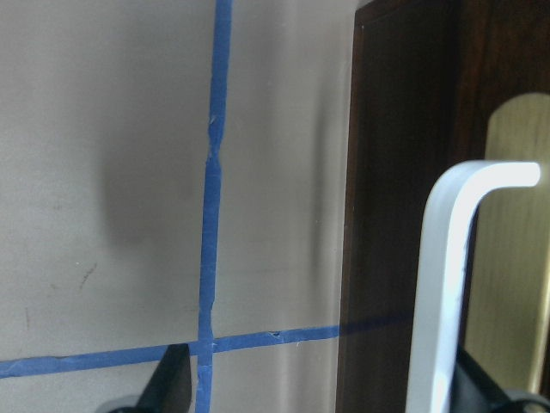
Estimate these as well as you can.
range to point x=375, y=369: 259 millimetres
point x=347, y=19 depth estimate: 267 millimetres
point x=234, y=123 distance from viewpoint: 251 millimetres
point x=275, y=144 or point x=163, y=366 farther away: point x=275, y=144
